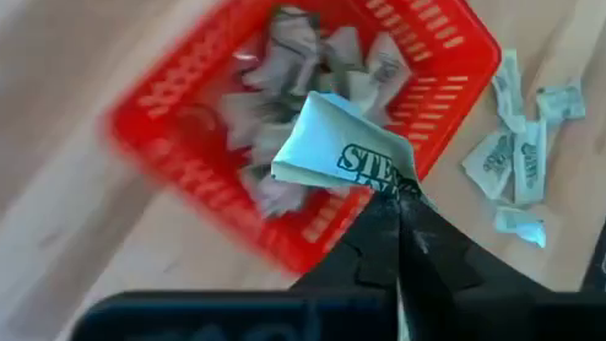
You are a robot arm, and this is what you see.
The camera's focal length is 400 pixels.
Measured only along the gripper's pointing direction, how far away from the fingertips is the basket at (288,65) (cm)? about 10.1 cm
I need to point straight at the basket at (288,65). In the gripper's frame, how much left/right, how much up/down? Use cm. left: 4.7 cm, then up: 2.5 cm
